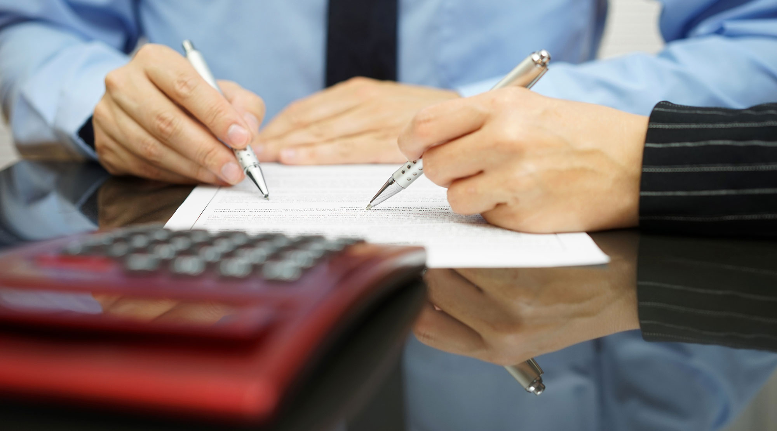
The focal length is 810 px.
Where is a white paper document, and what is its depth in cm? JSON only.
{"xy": [377, 225], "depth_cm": 43.8}
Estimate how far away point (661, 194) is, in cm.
44.0
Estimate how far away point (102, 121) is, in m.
0.592
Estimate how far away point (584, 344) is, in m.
0.316
